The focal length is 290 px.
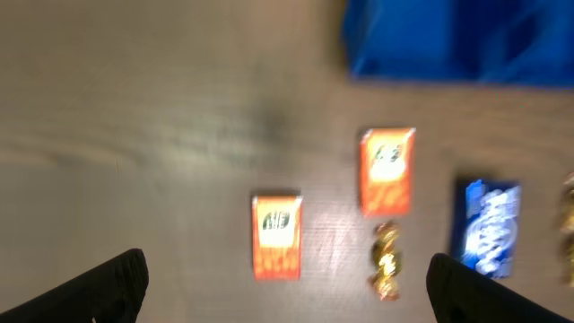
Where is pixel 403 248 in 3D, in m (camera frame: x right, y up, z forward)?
(0.103, -0.072, 0.243)

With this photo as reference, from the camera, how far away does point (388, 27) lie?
22.4 cm

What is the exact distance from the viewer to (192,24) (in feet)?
0.755

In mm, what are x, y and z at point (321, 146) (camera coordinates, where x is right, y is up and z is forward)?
(33, 13, 238)

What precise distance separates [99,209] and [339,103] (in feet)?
0.702

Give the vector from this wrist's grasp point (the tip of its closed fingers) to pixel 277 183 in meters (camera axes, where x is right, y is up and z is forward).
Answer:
(-0.003, 0.019, 0.142)

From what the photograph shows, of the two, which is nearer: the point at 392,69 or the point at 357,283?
the point at 392,69

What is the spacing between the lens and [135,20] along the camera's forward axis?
0.750ft

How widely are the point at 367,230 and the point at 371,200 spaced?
2.8cm

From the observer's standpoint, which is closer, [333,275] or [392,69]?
[392,69]

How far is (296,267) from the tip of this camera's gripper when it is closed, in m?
0.143

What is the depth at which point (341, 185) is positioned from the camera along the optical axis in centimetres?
23.9

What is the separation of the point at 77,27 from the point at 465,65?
0.298 m

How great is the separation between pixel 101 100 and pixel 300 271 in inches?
8.40

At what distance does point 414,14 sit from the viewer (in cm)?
22.7

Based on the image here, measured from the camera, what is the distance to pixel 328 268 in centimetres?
24.3

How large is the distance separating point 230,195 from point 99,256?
0.119 meters

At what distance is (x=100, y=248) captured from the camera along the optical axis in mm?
237

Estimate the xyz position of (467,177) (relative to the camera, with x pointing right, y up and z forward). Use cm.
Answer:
(15.7, -1.2, 24.2)

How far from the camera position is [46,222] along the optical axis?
23.5cm

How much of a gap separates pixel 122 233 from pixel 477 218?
283 millimetres

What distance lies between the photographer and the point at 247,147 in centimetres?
23.6

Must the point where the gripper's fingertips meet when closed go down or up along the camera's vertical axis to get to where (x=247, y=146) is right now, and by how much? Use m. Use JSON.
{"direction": "up", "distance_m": 0.048}

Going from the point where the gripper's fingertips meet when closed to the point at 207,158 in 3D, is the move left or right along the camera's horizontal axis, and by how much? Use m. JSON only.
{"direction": "left", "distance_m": 0.059}
